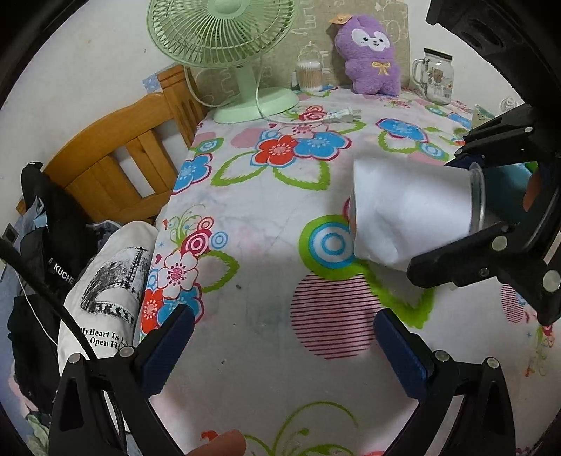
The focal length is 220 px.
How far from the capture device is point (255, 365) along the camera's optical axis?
114 mm

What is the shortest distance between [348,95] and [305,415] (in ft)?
1.666

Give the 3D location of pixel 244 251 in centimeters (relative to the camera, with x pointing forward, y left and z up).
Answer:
(16.5, 3.0, -0.6)

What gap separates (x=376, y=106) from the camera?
12.30 inches

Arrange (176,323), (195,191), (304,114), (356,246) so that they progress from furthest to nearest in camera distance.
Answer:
(304,114)
(195,191)
(356,246)
(176,323)

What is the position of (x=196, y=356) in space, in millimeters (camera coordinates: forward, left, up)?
(121, 57, -74)

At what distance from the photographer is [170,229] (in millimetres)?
196

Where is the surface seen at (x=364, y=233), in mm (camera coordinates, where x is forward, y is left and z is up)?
(113, -45, 6)

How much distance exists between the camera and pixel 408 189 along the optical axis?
0.301 feet

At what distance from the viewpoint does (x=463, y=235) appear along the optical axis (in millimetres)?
76

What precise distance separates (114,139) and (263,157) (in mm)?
477

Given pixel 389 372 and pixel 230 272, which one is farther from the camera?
pixel 230 272

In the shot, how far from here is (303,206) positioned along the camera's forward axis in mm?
183

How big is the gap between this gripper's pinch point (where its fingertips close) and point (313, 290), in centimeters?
2.2

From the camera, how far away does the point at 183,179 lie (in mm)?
249

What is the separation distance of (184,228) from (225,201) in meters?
0.049

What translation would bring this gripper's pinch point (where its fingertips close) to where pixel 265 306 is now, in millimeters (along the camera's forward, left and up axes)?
(6, 11, -5)

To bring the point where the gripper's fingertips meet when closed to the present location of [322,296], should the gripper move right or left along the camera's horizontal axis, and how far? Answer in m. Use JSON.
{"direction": "right", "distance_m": 0.026}

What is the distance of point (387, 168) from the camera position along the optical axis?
10.2 centimetres

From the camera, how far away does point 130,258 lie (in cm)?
33.6

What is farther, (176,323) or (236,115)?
(236,115)

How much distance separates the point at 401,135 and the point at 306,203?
19.1 cm

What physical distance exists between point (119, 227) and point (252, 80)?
62.8 cm

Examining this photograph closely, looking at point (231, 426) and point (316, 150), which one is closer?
point (231, 426)

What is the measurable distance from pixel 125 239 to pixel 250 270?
399 mm

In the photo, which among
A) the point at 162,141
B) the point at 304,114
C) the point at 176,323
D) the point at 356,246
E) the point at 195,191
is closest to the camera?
the point at 176,323

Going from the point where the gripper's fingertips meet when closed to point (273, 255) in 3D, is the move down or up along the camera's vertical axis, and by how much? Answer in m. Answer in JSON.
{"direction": "up", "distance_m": 0.027}
